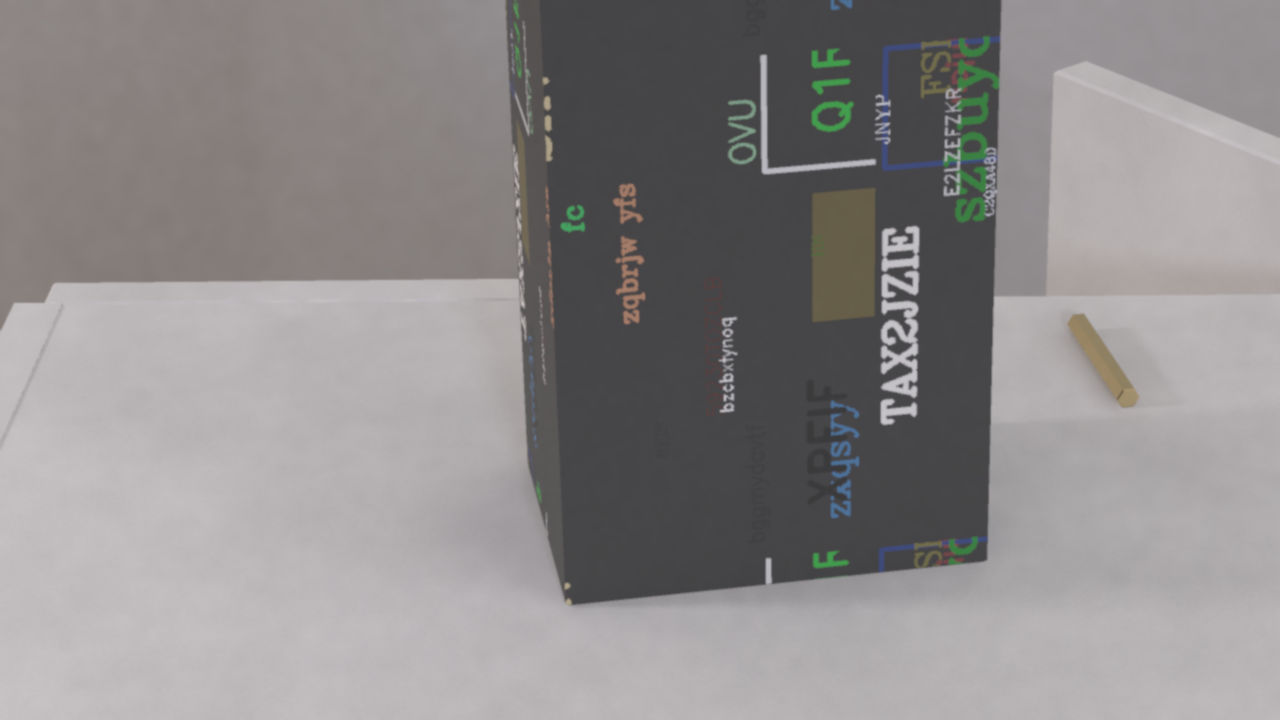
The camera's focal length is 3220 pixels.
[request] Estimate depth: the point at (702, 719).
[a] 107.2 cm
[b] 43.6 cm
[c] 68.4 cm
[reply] c
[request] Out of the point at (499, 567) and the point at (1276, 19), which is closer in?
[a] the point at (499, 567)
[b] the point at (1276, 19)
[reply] a
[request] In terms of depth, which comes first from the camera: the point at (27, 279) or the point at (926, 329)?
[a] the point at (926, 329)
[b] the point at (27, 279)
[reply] a
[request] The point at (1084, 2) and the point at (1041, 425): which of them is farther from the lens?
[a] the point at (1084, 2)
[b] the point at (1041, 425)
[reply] a
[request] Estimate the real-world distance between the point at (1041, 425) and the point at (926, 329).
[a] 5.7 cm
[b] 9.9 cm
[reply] b
